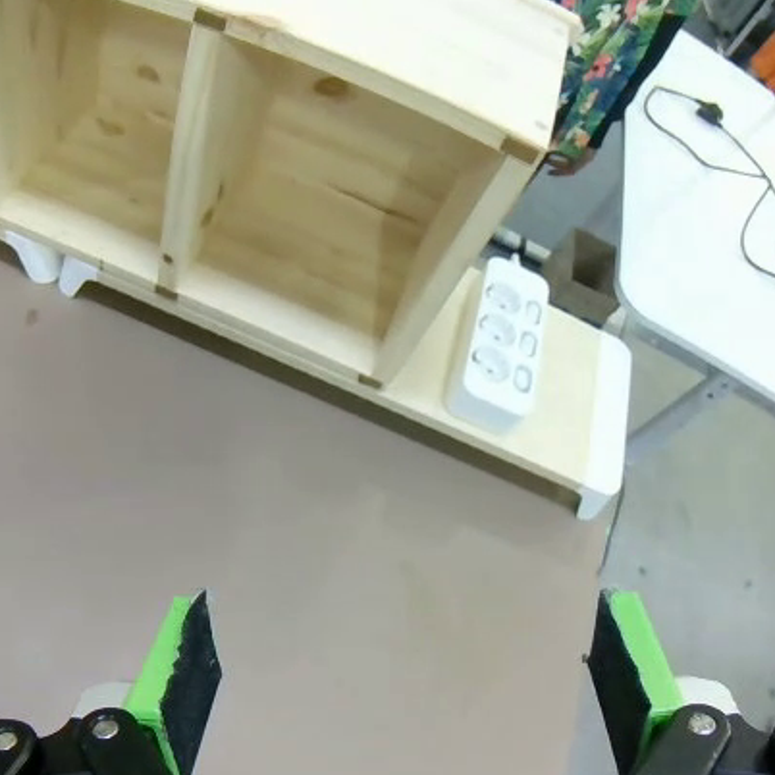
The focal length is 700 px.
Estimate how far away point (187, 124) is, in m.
0.409
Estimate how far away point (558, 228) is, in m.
2.401
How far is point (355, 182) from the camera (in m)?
0.642
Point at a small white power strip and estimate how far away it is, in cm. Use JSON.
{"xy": [494, 380], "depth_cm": 60.1}
